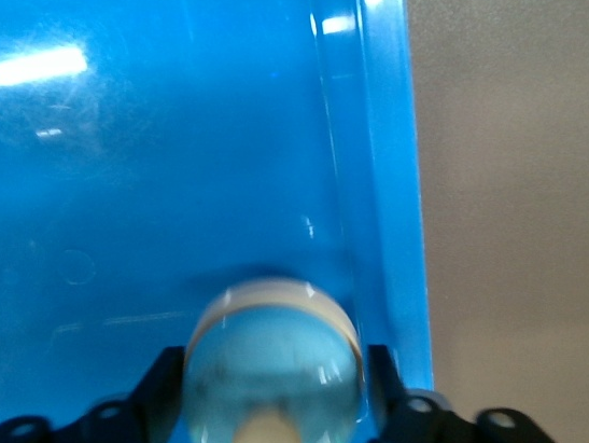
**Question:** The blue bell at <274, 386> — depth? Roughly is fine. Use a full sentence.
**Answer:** From where the picture was taken, the blue bell at <274, 386> is about 0.12m away.

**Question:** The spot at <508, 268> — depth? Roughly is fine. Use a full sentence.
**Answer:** From where the picture was taken, the spot at <508, 268> is about 0.18m away.

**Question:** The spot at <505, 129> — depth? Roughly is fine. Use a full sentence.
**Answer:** From where the picture was taken, the spot at <505, 129> is about 0.15m away.

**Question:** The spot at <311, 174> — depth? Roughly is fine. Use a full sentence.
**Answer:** From where the picture was taken, the spot at <311, 174> is about 0.16m away.

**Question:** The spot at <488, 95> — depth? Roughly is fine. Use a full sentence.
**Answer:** From where the picture was taken, the spot at <488, 95> is about 0.15m away.

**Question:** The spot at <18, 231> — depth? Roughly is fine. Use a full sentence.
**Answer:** From where the picture was taken, the spot at <18, 231> is about 0.17m away.

